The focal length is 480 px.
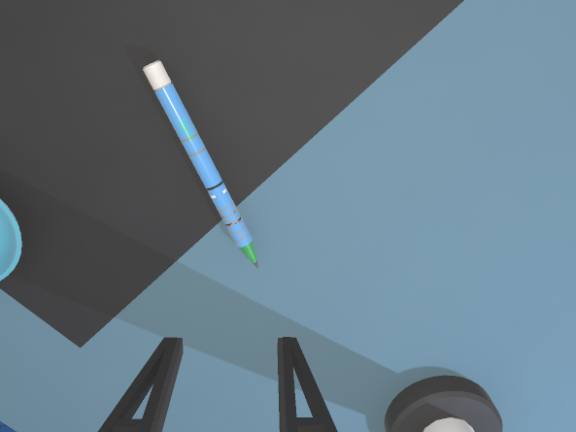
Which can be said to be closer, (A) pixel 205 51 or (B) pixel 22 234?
(A) pixel 205 51

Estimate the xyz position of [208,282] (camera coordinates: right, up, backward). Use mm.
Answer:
(-57, -47, -344)

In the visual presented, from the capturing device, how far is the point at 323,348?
1.211 ft

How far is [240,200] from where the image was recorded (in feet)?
1.05

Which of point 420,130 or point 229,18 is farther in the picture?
point 420,130

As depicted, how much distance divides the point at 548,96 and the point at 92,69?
281 mm

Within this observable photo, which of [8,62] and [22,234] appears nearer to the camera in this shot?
[8,62]

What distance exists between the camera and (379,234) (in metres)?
0.33

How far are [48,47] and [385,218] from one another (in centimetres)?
23.7

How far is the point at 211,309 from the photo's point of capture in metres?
0.35

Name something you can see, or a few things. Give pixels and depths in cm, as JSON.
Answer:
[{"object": "marker", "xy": [199, 156], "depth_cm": 29.7}]

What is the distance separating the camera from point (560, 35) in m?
0.29

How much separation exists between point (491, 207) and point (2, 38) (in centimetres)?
32.5

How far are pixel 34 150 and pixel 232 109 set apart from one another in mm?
130

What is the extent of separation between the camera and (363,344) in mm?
369

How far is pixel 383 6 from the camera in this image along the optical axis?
10.98 inches

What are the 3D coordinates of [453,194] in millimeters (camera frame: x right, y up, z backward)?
(111, 14, -325)

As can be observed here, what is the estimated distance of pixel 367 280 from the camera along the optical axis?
1.140ft
